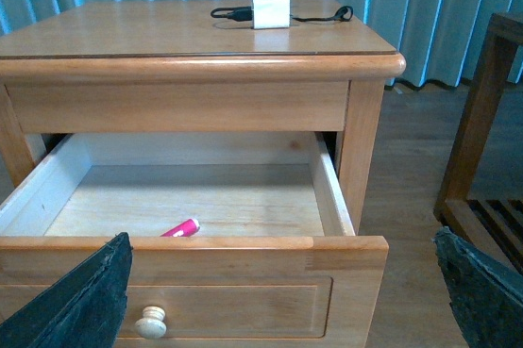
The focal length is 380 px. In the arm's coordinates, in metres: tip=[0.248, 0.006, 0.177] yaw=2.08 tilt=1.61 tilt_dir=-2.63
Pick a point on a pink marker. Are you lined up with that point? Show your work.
Pink marker: at (182, 229)
Spot straight below the gripper: below the image
Error right in the image ≈ -0.089 m
Error up in the image ≈ 0.256 m
Image right, in the arm's axes = (cos(yaw), sin(yaw)) = (cos(2.08), sin(2.08)) = (-0.487, 0.873)
Image up, in the arm's axes = (-sin(yaw), cos(yaw)) = (-0.873, -0.487)
Move = error right × image right + error up × image up = -0.089 × (-0.487, 0.873) + 0.256 × (-0.873, -0.487) = (-0.180, -0.202) m
Target = tip + move = (0.248, 0.006) + (-0.180, -0.202) = (0.068, -0.196) m
Length of the move = √((-0.180)² + (-0.202)²) = 0.271 m
Lined up (within 0.02 m)? 0.271 ≥ 0.02, so no
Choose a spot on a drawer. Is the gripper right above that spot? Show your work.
Drawer: at (227, 295)
Spot straight below the gripper: below the image
Error right in the image ≈ -0.030 m
Error up in the image ≈ 0.135 m
Image right, in the arm's axes = (cos(yaw), sin(yaw)) = (cos(2.08), sin(2.08)) = (-0.487, 0.873)
Image up, in the arm's axes = (-sin(yaw), cos(yaw)) = (-0.873, -0.487)
Move = error right × image right + error up × image up = -0.030 × (-0.487, 0.873) + 0.135 × (-0.873, -0.487) = (-0.103, -0.092) m
Target = tip + move = (0.248, 0.006) + (-0.103, -0.092) = (0.145, -0.086) m
Length of the move = √((-0.103)² + (-0.092)²) = 0.138 m
Lined up (within 0.02 m)? 0.138 ≥ 0.02, so no
